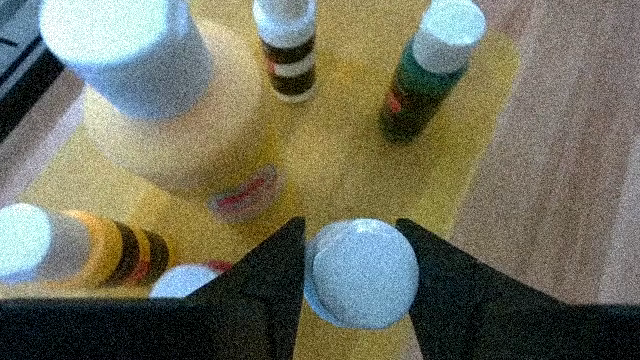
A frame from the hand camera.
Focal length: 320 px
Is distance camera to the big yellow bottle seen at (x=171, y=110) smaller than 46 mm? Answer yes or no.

No.

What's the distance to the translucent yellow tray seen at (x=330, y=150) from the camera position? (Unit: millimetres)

It's about 229 mm away.

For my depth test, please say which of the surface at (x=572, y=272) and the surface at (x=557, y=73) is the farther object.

the surface at (x=557, y=73)

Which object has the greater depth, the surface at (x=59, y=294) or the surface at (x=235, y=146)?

The surface at (x=59, y=294) is more distant.

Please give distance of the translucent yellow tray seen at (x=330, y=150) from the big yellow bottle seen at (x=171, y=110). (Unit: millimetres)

That's roughly 159 mm.

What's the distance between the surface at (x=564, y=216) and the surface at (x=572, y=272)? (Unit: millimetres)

Looks like 37 mm.

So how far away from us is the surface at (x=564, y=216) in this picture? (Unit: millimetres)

Maybe 216 mm.

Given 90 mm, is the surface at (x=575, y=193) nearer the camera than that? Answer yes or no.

No.

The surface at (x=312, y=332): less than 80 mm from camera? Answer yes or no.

No.

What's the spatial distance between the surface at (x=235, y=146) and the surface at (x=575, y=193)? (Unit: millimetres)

Looks like 239 mm.

